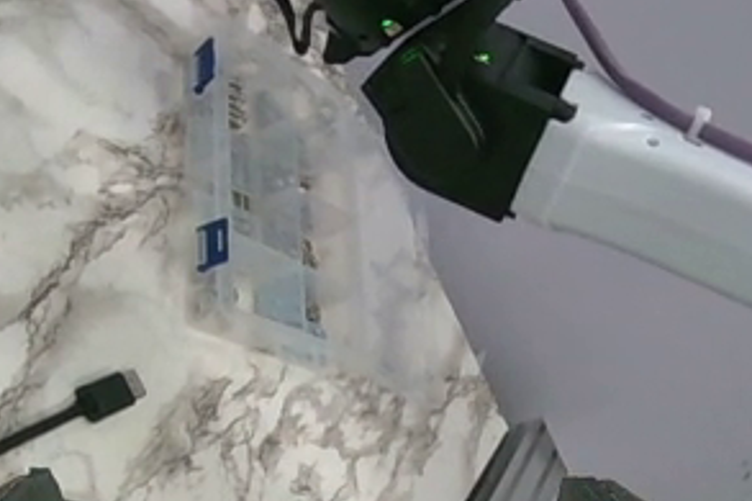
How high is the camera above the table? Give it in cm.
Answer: 39.3
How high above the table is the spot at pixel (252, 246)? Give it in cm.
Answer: 3.2
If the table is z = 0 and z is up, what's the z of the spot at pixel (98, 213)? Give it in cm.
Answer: 0.0
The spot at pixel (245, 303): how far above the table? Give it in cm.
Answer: 2.3
